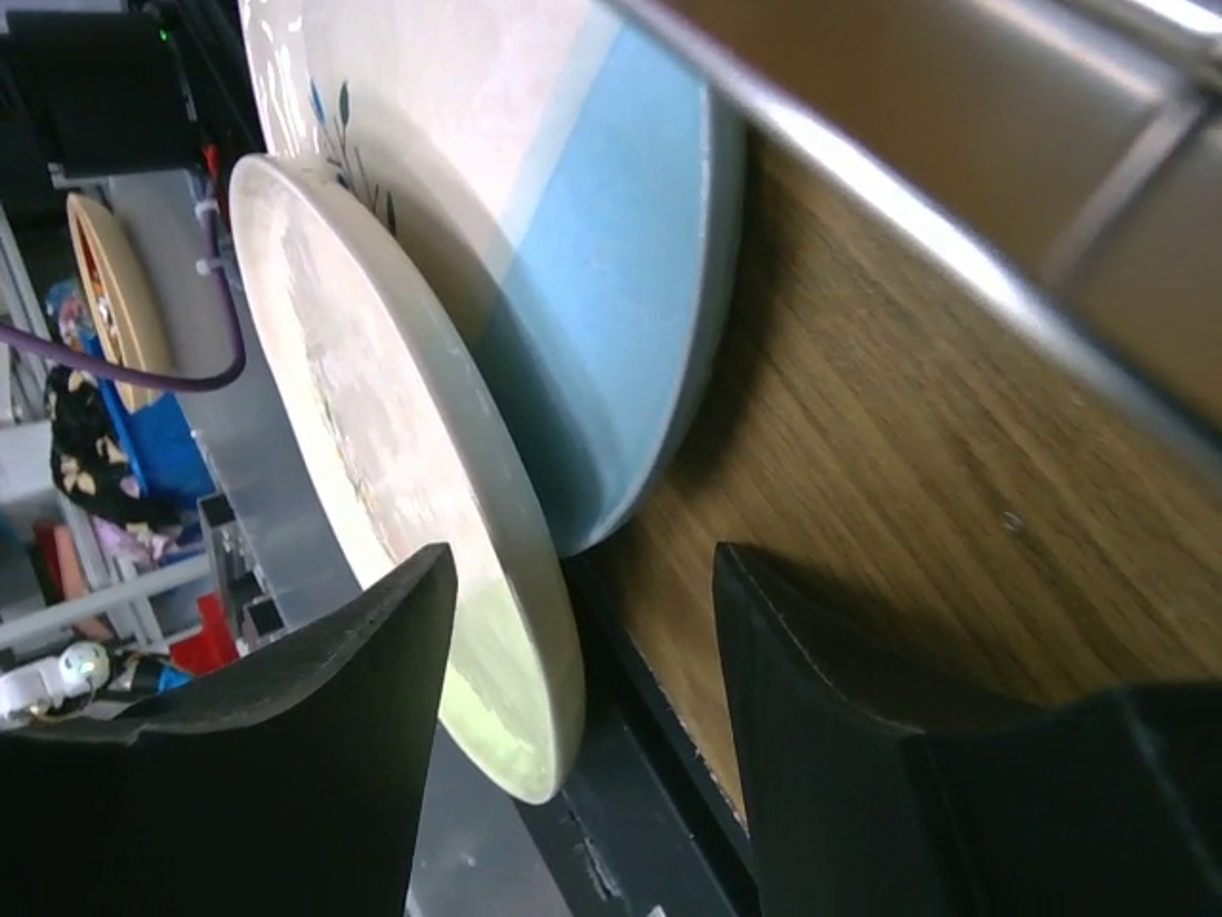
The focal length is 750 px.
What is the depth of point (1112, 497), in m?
0.09
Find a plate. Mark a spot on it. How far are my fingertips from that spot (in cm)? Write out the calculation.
Where the fingertips would meet: at (585, 561), depth ≈ 14.9 cm
Plate: at (413, 467), depth ≈ 22.4 cm
Ahead = object depth − fingertip depth = 22.4 − 14.9 = 7.5 cm
Right of the fingertips ≈ -5.5 cm
Down from the fingertips ≈ -1.8 cm
Straight-line distance = √(ahead² + right² + down²) = √(7.5² + (-5.5)² + (-1.8)²) = 9.5 cm
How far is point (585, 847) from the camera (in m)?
0.26
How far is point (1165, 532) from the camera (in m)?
0.09
